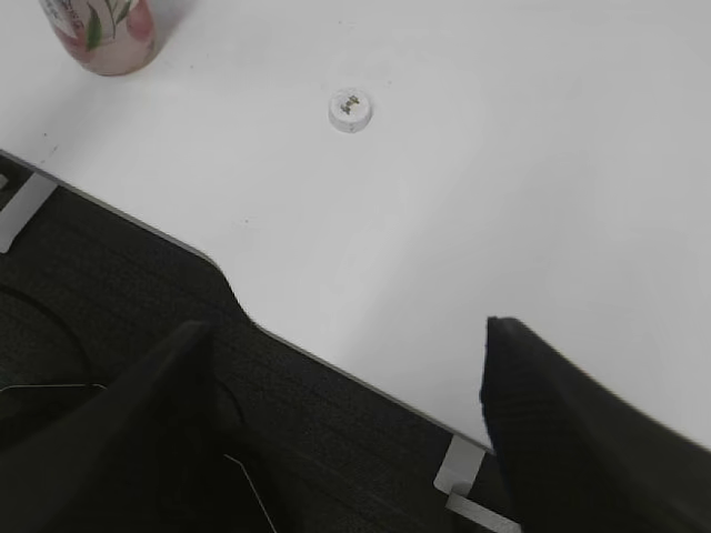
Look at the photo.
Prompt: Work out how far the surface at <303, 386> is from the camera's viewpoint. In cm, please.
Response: Roughly 105.8 centimeters.

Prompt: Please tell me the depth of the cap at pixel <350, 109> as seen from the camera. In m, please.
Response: I'd say 0.381 meters.

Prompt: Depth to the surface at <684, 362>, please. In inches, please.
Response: Roughly 13.1 inches from the viewpoint.

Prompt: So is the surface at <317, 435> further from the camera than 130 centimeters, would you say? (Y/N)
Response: N

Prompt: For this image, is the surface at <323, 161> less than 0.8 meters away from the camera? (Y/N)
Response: Y

